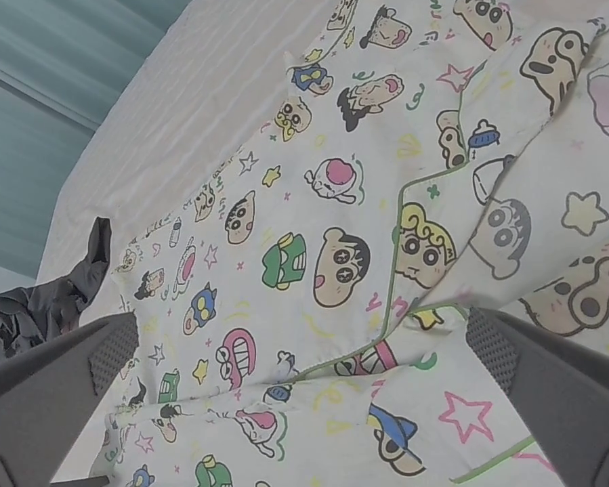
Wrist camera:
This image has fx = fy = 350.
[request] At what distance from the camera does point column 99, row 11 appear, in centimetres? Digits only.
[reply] 113.6
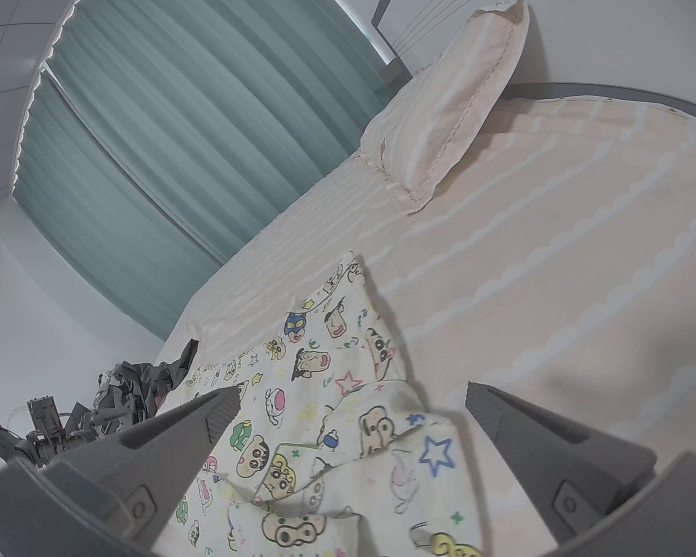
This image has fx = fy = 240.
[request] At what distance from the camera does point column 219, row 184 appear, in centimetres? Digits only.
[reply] 144.4
